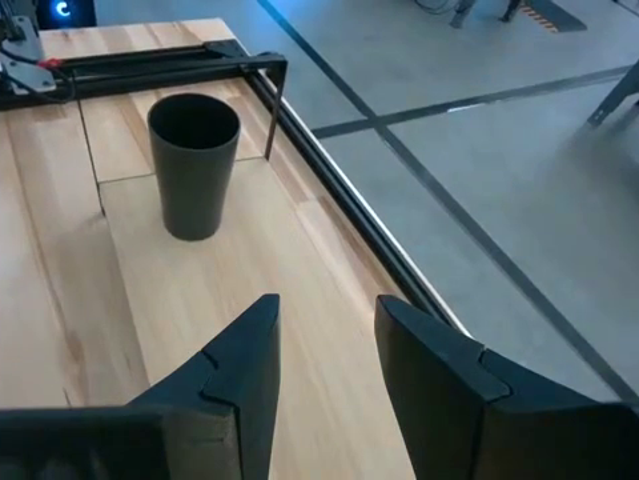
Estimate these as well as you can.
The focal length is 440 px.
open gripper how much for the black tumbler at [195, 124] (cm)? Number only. 6.5
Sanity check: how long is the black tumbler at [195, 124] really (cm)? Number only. 14.3
